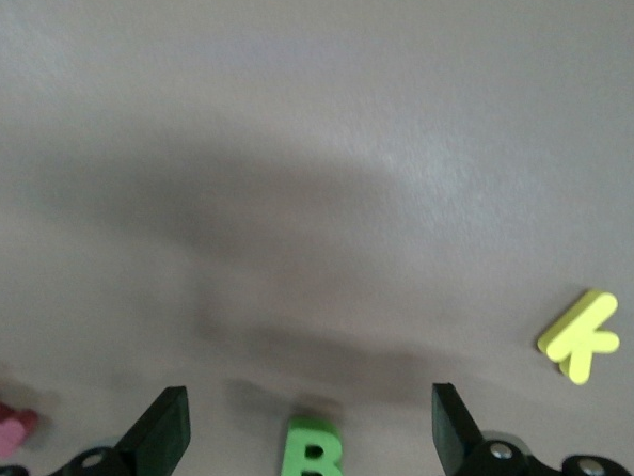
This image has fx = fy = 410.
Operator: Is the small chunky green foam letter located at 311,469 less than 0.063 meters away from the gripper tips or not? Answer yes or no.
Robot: yes
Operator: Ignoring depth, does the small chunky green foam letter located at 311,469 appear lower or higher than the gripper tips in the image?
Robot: lower
